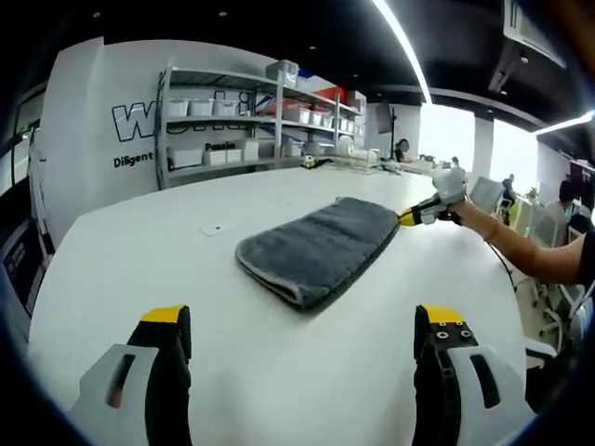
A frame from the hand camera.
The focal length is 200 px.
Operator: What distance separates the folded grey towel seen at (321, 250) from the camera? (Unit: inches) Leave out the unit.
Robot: 11.4
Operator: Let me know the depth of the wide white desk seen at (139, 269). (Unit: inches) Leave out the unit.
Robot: 9.2
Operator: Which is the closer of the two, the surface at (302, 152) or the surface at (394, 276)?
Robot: surface at (394, 276)
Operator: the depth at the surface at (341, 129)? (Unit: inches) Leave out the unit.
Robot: 143.1
